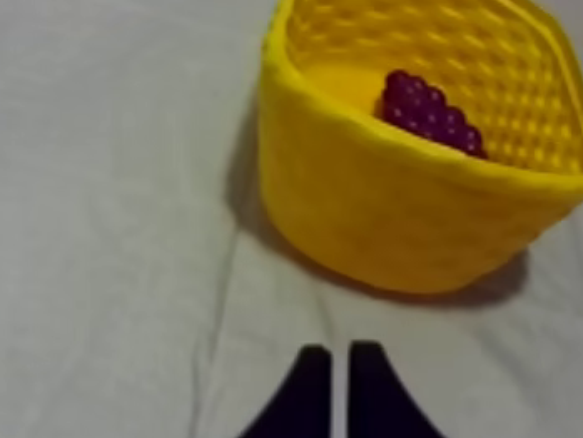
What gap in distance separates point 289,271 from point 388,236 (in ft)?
0.194

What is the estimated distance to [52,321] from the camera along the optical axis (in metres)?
0.261

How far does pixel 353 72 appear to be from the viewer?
416 millimetres

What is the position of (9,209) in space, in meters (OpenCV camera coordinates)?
(-0.136, -0.004, 0.292)

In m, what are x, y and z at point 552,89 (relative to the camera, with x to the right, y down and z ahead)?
(0.148, -0.075, 0.347)

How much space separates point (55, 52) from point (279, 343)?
23.3cm

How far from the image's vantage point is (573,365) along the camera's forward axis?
31.8 cm

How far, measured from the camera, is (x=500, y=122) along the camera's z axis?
0.383 meters

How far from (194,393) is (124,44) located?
0.795 feet

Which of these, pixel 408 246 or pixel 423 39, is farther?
pixel 423 39

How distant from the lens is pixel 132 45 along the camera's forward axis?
0.401 metres

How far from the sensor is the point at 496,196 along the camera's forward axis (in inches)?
9.59

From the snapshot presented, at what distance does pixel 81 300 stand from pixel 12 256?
0.130 feet

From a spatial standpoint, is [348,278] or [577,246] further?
[577,246]

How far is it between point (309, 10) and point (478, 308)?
0.199 metres

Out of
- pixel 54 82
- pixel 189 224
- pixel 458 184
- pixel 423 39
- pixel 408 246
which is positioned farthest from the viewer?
pixel 423 39

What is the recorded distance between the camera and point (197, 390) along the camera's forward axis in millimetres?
258

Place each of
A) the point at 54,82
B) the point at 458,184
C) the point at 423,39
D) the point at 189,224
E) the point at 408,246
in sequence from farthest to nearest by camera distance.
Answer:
the point at 423,39 → the point at 54,82 → the point at 189,224 → the point at 408,246 → the point at 458,184

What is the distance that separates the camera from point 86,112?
0.350 m

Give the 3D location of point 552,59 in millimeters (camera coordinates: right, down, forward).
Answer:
(154, -96, 358)

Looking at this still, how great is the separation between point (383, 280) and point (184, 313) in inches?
3.66

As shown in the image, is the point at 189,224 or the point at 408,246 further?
the point at 189,224

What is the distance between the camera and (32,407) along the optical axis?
0.233m
